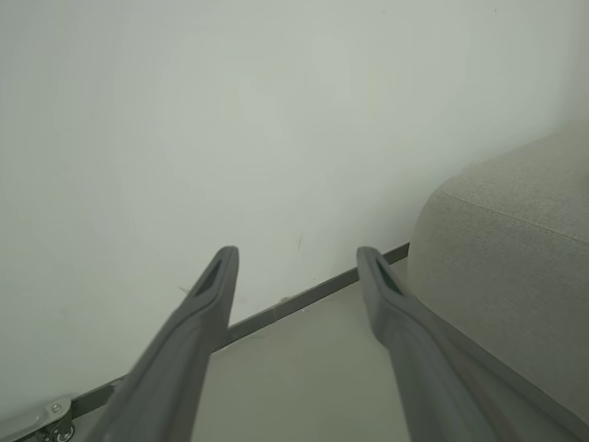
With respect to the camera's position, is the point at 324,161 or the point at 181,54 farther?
the point at 324,161

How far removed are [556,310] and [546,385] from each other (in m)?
0.125

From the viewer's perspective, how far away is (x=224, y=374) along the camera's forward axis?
2.153 ft

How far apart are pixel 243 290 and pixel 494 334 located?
1.604 feet

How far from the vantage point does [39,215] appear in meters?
0.473

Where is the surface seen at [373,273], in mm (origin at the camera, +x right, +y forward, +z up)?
(23, 86, -15)

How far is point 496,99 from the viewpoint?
82.0cm

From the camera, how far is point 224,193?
1.939ft

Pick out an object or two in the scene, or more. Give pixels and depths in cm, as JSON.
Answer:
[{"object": "seat", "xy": [524, 258], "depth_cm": 38.0}, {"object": "pale wall", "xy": [157, 123], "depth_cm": 49.6}]

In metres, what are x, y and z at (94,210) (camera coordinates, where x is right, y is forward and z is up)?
(-0.335, 0.505, 0.017)

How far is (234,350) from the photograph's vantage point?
705 millimetres

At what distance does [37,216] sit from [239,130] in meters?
0.356

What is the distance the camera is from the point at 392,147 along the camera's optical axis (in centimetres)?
72.6

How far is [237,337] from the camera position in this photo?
72.7 cm

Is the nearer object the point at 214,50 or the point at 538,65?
the point at 214,50

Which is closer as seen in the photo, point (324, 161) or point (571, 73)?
point (324, 161)

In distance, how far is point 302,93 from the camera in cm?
57.9

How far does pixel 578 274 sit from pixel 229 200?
0.542 metres
